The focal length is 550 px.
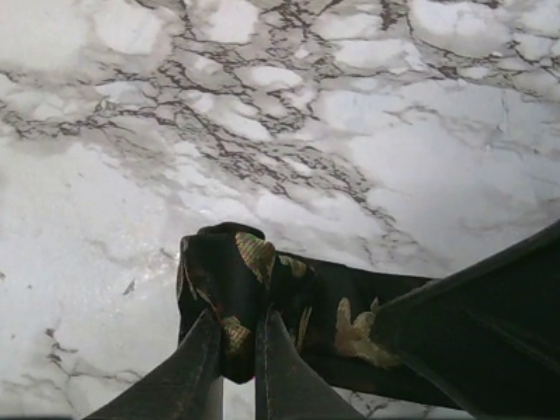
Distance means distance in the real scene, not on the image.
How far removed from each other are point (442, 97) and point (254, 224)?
0.087 m

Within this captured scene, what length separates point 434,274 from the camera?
20.0 centimetres

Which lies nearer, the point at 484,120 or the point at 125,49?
the point at 484,120

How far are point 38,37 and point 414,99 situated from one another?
16.3 cm

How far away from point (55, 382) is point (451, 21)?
0.685 ft

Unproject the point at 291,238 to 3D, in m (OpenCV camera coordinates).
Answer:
(0.004, 0.011, 0.209)

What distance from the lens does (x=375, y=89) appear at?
8.66 inches

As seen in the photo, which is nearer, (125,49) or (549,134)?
(549,134)

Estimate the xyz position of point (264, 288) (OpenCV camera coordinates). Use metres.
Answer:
(-0.004, 0.019, 0.134)

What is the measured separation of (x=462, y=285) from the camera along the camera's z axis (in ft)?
0.496

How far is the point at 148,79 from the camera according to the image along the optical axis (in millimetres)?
232

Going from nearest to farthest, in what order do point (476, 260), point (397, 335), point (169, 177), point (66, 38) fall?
1. point (397, 335)
2. point (476, 260)
3. point (169, 177)
4. point (66, 38)

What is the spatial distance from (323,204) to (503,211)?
0.215 ft

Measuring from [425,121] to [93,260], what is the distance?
0.140m

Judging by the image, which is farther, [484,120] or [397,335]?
[484,120]

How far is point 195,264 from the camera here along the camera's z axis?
0.451ft

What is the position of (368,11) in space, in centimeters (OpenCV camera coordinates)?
(3.5, -7.9, 22.8)

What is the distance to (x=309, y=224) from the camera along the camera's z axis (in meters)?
0.209

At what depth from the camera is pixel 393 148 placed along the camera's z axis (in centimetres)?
21.3

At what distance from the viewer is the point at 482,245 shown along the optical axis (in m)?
0.201

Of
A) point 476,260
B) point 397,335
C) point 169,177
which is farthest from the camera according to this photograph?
point 169,177

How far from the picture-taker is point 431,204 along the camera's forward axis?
20.6 centimetres

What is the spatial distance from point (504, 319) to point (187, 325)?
0.083m
